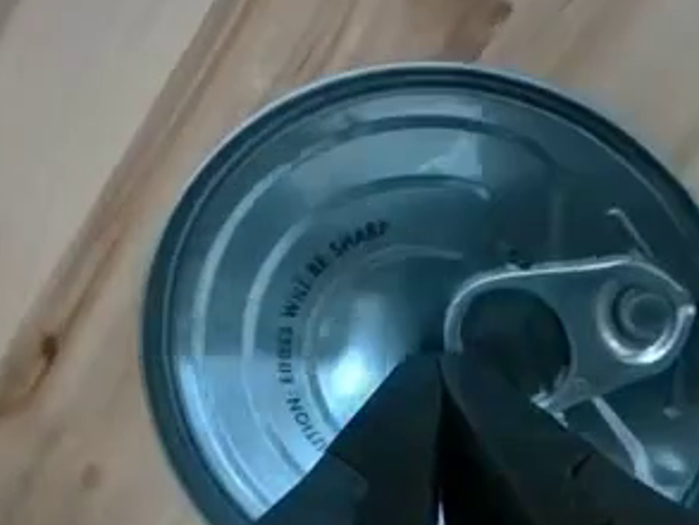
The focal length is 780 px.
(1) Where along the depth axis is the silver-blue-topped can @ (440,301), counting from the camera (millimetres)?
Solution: 122 mm.
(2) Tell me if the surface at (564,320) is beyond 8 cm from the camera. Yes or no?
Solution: Yes.
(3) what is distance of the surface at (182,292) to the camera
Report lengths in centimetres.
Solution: 12.7 cm.
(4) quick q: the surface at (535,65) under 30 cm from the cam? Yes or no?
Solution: Yes.
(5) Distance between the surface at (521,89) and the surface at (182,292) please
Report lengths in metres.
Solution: 0.063 m.
